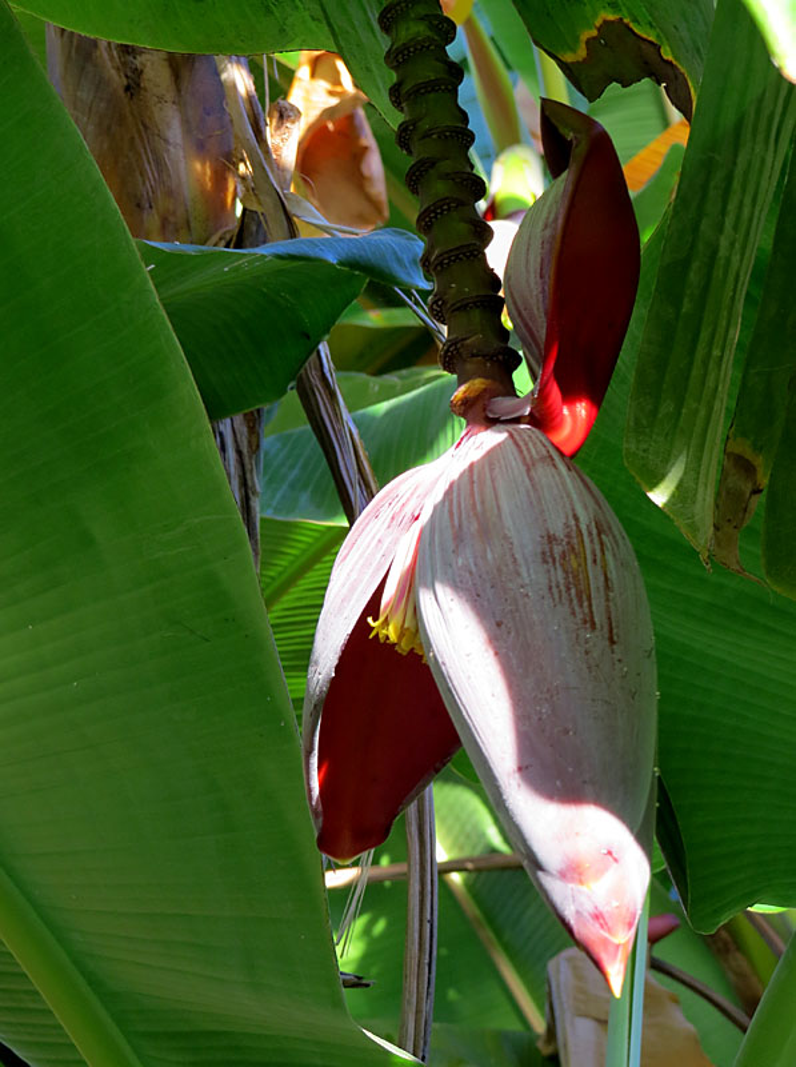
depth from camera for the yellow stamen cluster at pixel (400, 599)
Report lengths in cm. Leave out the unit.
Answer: 69.8
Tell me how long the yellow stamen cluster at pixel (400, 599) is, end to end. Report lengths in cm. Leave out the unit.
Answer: 5.5
